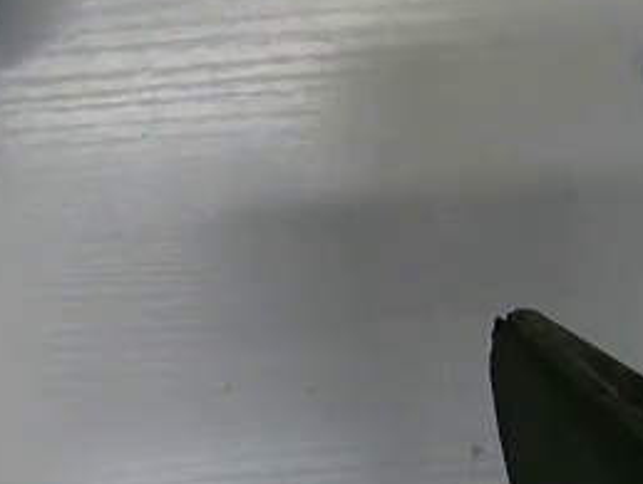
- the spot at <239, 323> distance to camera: 10.8 inches.
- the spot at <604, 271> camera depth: 10.5 inches.
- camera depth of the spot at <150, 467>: 11.1 inches.
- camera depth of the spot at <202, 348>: 10.8 inches.
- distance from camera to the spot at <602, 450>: 4.1 inches.
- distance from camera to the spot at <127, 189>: 10.6 inches.
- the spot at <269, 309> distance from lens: 10.7 inches.
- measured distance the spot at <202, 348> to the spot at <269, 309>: 0.9 inches.
